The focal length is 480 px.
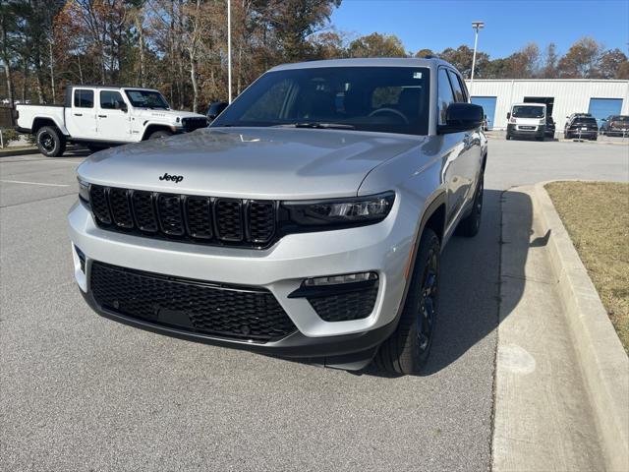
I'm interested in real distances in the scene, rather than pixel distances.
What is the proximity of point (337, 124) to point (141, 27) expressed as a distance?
29643 millimetres

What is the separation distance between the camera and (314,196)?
2.03 meters

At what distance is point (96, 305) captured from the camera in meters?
2.56

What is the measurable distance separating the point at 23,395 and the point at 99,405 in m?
0.45

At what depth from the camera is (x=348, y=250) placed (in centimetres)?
203

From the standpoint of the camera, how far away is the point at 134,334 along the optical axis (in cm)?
323

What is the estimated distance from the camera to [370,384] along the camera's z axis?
2711mm

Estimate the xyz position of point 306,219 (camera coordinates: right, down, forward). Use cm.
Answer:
(-4, -7, 208)

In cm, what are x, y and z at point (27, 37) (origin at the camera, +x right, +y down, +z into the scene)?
(-2065, -1422, 3431)

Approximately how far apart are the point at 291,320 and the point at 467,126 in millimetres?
2086

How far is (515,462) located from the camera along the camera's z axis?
2.15m

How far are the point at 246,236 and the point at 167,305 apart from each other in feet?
1.83

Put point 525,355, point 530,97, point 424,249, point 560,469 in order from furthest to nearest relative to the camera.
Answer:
point 530,97 → point 525,355 → point 424,249 → point 560,469

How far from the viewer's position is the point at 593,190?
852 cm

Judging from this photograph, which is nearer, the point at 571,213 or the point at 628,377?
the point at 628,377

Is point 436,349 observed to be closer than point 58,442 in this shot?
No

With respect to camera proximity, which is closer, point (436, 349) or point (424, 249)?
point (424, 249)

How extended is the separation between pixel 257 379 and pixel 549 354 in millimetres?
1895

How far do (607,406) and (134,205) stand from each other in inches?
99.1

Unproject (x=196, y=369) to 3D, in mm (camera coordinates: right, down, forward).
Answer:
(-704, 792, 2842)

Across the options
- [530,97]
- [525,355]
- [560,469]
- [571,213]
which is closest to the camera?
[560,469]

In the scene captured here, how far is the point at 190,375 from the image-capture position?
9.12ft

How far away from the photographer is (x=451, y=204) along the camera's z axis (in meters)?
3.46
